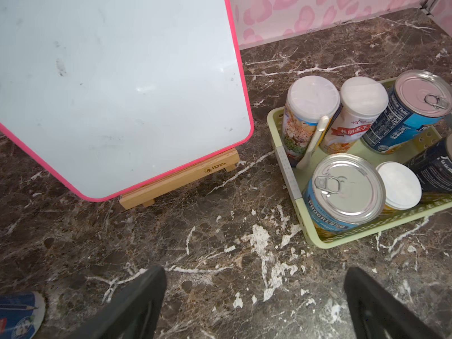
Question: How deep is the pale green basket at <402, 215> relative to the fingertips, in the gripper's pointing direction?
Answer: 14.2 centimeters

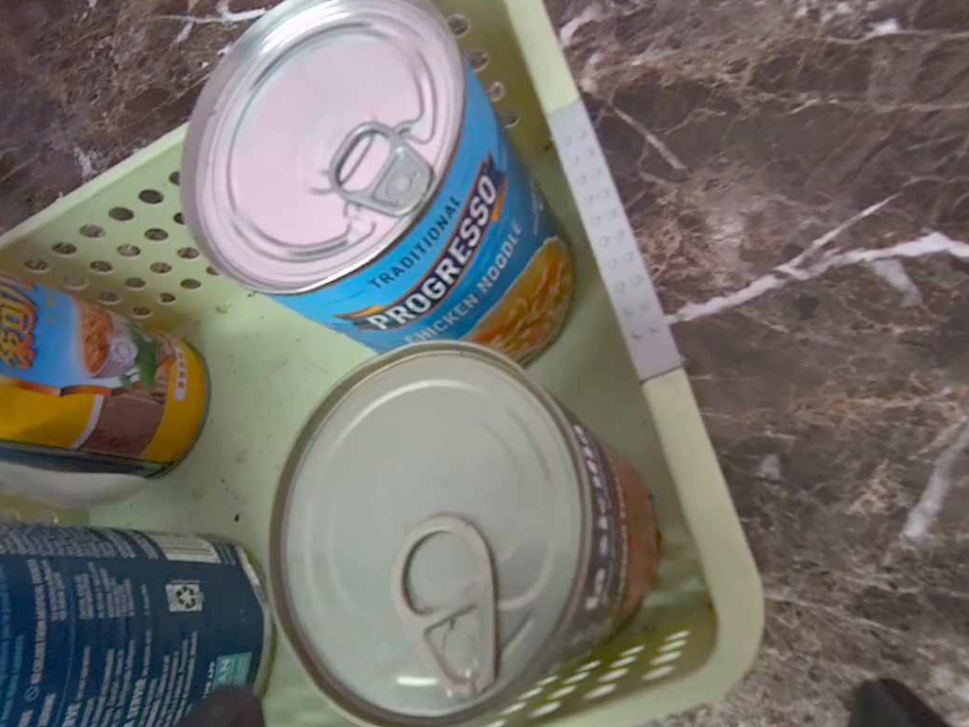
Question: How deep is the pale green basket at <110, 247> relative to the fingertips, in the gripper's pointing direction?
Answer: 18.8 centimeters

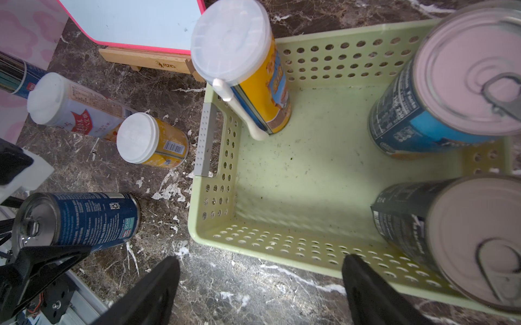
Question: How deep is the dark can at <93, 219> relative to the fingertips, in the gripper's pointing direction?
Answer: 12.3 centimeters

